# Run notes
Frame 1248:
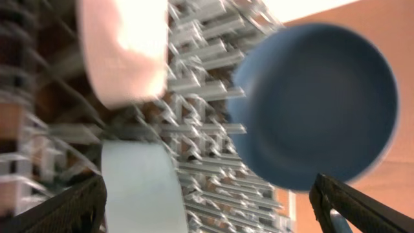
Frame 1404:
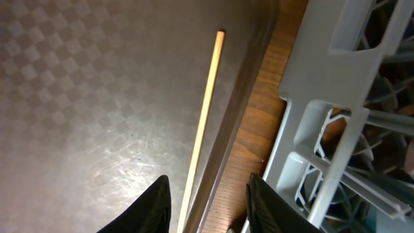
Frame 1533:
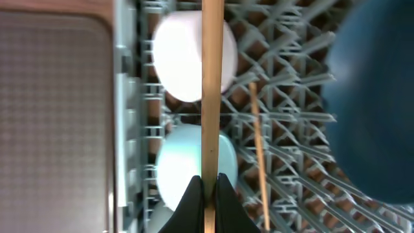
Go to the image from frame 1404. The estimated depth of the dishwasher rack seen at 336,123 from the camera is 21.1 centimeters.
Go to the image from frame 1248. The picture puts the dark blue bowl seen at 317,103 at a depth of 27.2 centimeters.
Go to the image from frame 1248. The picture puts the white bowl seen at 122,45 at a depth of 14.0 centimeters.
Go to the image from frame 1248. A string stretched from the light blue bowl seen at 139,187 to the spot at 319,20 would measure 67.0 centimeters.
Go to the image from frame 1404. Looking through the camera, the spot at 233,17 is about 19.3 centimeters away.
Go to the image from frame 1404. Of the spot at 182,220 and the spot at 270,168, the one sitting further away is the spot at 182,220.
